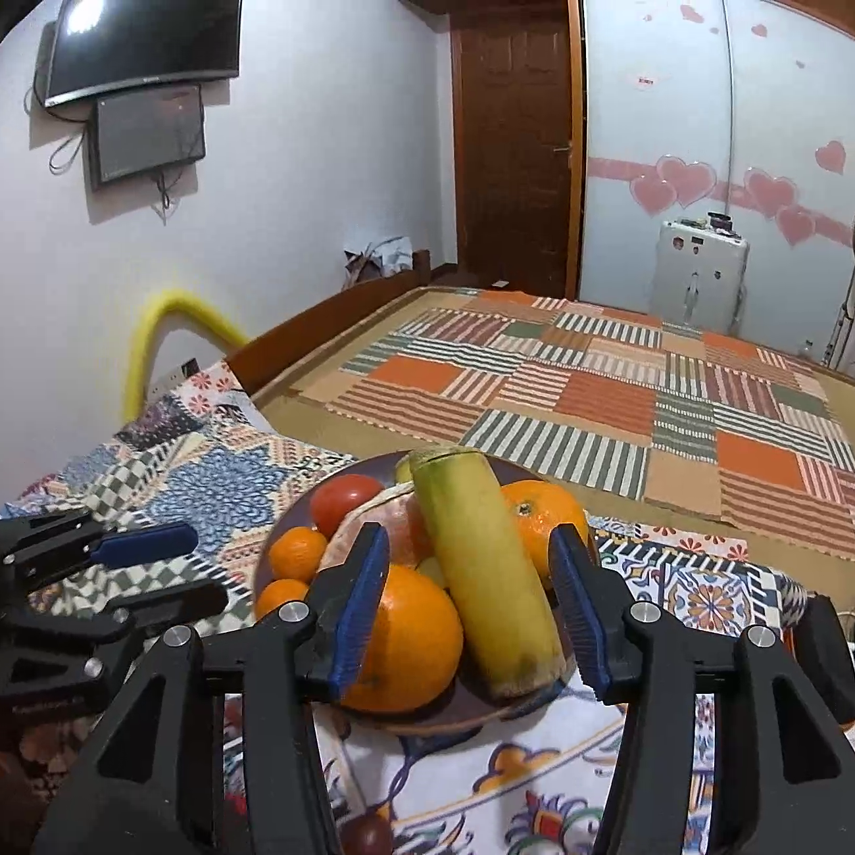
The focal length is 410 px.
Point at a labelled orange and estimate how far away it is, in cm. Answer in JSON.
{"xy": [296, 553], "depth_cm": 19.1}
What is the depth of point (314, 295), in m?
1.675
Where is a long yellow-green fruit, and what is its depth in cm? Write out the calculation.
Pixel: (486, 565)
Endpoints: (445, 581), (526, 552)
Size in the image = √((526 - 445)² + (581 - 552)²) = 86 px
Real size ≈ 3.5 cm
Distance from the camera = focal length · real size / size in the image = 410 · 3.5 / 86 = 16.7 cm
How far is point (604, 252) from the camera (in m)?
1.758
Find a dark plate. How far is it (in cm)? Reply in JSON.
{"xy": [464, 708], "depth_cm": 14.7}
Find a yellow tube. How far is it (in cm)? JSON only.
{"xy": [179, 301], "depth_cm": 102.4}
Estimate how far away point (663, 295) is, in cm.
144.3
